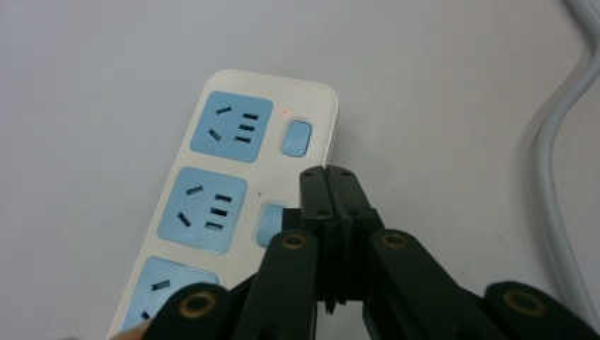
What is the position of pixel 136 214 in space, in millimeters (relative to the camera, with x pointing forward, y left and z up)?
(170, 91, -25)

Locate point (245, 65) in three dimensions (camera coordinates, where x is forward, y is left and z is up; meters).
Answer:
(0.197, 0.035, 0.067)

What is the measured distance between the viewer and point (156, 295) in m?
0.127

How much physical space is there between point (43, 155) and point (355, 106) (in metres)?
0.193

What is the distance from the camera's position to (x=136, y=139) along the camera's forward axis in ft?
0.609

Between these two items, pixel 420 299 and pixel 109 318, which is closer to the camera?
pixel 420 299

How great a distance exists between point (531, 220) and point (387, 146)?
0.080 m

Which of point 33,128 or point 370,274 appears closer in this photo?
point 370,274

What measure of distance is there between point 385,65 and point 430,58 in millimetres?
28

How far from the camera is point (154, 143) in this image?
184 mm

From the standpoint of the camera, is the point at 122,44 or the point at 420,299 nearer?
the point at 420,299

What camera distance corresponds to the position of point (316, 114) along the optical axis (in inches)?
5.84

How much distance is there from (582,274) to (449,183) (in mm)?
71

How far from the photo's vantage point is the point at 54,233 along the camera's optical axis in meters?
0.170

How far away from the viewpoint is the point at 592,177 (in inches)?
6.21

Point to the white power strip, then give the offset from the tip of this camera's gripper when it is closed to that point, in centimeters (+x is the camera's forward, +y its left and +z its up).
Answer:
(234, 184), offset (2.6, 3.9, 0.1)

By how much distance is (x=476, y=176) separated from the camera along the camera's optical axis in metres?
0.162

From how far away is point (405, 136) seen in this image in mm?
172
